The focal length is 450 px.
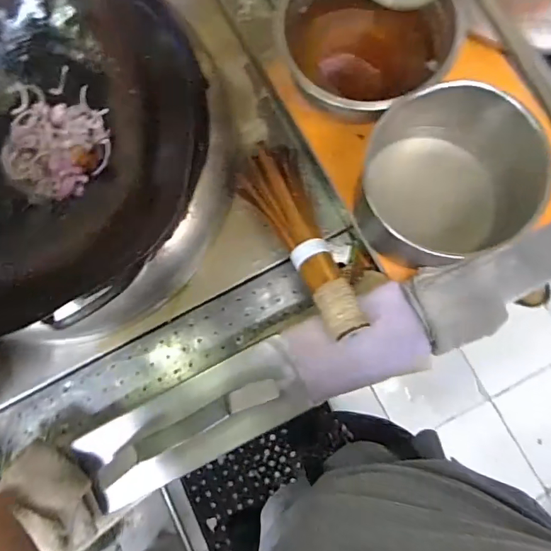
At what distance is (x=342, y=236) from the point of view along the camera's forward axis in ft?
2.095

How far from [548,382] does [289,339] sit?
103.9cm

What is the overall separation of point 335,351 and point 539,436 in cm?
100.9

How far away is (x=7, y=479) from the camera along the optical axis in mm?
481

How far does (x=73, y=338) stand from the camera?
2.020ft

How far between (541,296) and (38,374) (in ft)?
4.173

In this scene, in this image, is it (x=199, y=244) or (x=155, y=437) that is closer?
(x=155, y=437)

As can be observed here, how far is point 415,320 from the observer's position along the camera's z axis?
0.559 metres

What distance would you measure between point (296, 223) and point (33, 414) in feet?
1.432

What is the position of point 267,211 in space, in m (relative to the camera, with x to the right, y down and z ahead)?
(-0.012, -0.083, 0.587)

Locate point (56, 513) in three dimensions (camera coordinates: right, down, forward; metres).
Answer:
(-0.241, 0.262, 0.475)

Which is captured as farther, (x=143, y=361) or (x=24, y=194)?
(x=143, y=361)

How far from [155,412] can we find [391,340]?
308mm

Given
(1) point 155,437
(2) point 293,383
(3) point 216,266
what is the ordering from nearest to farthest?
(1) point 155,437
(2) point 293,383
(3) point 216,266

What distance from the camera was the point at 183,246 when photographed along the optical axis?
0.577 meters

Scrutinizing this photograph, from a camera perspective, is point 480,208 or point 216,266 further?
point 216,266

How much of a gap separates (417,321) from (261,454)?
0.836 ft

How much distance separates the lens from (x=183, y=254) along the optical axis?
0.583 meters

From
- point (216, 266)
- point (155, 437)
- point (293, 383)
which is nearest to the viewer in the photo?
point (155, 437)

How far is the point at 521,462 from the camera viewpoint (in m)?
1.233

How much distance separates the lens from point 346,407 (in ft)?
4.179

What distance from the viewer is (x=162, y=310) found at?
618mm

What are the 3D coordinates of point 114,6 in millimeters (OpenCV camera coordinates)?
(-191, -317, 522)
